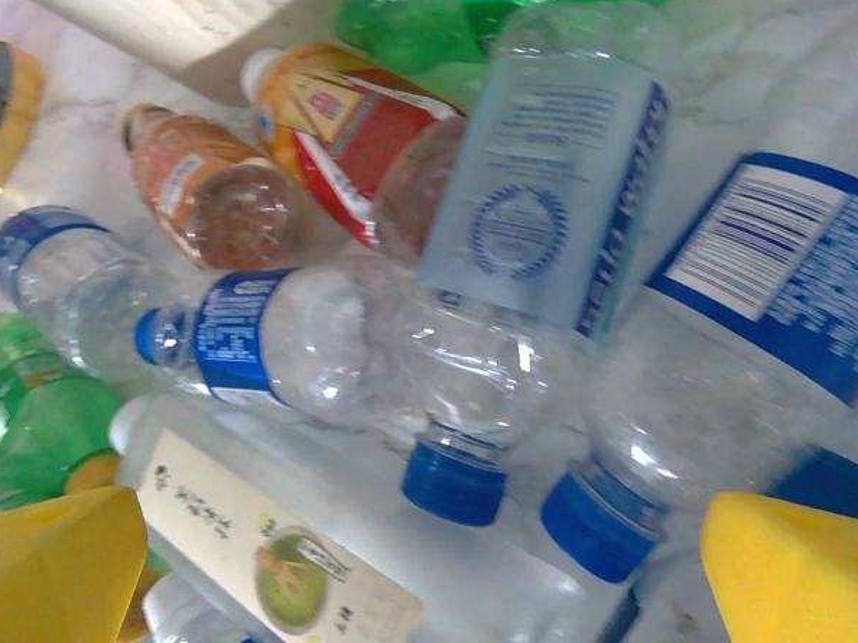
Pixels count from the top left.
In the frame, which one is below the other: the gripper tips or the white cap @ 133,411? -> the gripper tips
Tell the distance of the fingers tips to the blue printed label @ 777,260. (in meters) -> approx. 0.097 m
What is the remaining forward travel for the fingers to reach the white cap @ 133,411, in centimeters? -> approx. 13.7 cm
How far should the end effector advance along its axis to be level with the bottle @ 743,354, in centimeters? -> approx. 4.2 cm
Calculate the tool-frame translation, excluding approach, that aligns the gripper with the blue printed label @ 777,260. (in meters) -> right: 0.079 m and up: 0.027 m
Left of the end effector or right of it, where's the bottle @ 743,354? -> right
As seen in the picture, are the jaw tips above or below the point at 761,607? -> above
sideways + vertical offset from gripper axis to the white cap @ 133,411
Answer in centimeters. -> left: 12.9 cm and down: 7.7 cm
